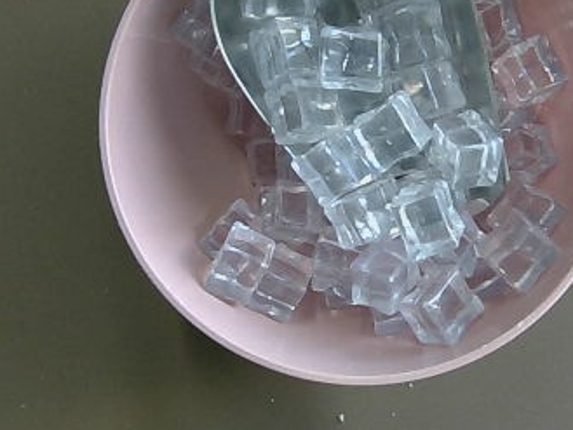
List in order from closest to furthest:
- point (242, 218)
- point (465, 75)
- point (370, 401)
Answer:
point (465, 75) < point (242, 218) < point (370, 401)

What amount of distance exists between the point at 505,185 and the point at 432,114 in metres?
0.041

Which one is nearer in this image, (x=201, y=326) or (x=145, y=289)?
(x=201, y=326)

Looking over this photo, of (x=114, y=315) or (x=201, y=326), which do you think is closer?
(x=201, y=326)

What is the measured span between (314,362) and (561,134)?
0.474 feet

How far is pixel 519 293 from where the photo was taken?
31.3 cm

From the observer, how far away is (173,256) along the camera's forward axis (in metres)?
0.332

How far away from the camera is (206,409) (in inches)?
16.04

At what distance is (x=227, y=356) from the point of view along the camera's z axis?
40.7 cm

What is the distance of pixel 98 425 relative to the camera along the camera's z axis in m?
0.415

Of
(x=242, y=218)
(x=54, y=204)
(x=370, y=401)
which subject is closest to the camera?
(x=242, y=218)

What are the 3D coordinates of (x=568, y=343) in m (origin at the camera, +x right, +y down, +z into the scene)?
(0.137, 0.063, 0.383)

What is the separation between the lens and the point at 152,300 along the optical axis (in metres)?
0.413

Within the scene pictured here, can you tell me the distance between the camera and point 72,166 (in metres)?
0.422

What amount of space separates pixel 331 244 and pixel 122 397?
0.147 meters

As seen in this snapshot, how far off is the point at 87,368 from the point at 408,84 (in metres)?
0.221

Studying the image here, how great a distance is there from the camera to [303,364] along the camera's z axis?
311 mm

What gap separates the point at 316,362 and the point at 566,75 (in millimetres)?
159

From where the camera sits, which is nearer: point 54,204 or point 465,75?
point 465,75

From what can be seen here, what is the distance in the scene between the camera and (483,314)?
316 mm

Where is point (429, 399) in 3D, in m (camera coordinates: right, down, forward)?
(0.070, 0.091, 0.392)

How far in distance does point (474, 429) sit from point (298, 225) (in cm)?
13.8

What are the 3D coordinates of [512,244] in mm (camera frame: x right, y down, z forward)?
(91, 12, 316)
